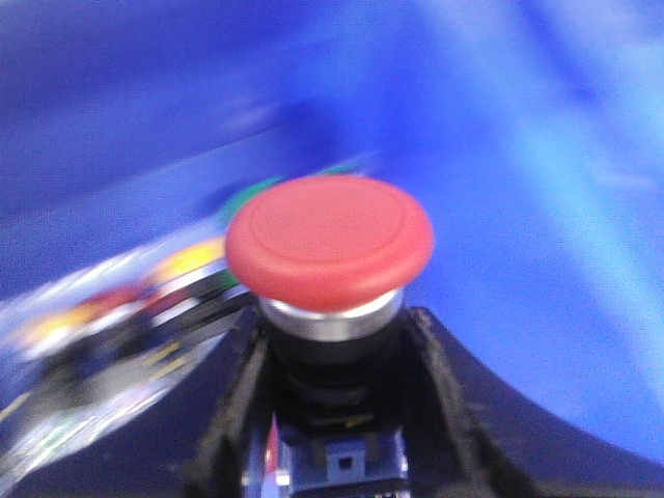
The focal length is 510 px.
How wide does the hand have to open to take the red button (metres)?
0.038 m.
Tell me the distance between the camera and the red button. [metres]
0.091 m.
